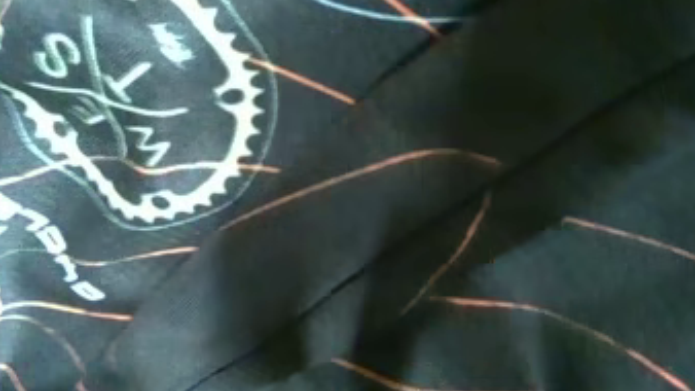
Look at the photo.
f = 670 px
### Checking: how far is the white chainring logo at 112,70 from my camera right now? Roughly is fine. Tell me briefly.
About 9 cm.

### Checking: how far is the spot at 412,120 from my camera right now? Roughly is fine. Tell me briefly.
About 9 cm.

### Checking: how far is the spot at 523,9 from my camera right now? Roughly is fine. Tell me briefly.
About 8 cm.

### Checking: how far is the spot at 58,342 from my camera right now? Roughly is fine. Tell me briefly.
About 13 cm.

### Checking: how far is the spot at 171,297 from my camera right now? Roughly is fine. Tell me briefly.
About 12 cm.

